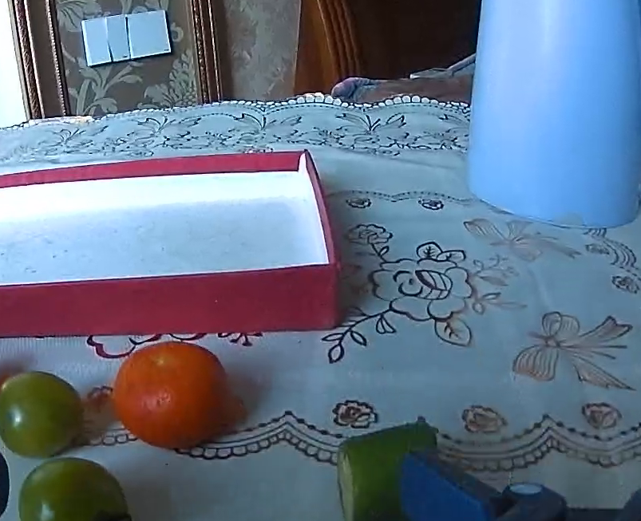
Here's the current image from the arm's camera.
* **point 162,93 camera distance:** 44in
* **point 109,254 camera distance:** 14in
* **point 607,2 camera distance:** 14in
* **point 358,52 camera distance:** 52in
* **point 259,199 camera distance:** 17in
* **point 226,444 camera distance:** 8in
